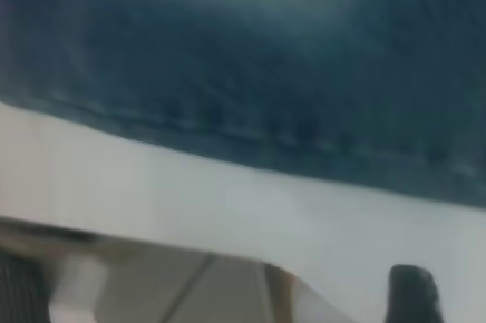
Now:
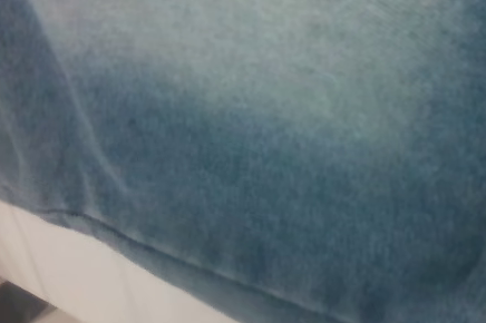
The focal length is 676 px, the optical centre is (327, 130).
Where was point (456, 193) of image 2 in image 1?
[396, 17]
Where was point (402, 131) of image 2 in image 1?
out of view
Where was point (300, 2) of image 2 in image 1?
out of view
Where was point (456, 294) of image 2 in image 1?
[388, 89]
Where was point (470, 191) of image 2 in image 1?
[406, 14]
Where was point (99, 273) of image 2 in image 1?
[52, 154]
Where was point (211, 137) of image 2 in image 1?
[207, 2]
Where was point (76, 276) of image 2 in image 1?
[20, 165]
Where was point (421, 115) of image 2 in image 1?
out of view
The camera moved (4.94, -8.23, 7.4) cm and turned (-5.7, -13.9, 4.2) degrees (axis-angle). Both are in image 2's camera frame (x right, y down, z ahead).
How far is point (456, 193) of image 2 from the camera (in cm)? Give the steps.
In image 1: (396, 17)
Lens distortion: small
Without the rotation = (396, 17) rotated by (5.7, 13.9, -4.2) degrees = (561, -74)
Parallax in y = -74 − 193 = -267 px
Pixels from centre = -74 − 130 = -204 px
Depth = (focal length × move down − pixels from centre × move ahead) ÷ parallax = (676 × (-8.23) − (-204) × 7.4) ÷ (-267) = (-5563.48 − (-1509.6)) ÷ (-267) = -4053.88 ÷ (-267) = 15.2 cm
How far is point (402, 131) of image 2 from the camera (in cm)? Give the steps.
In image 1: out of view, so can't triangulate
Estimated depth ≈ 15.4 cm
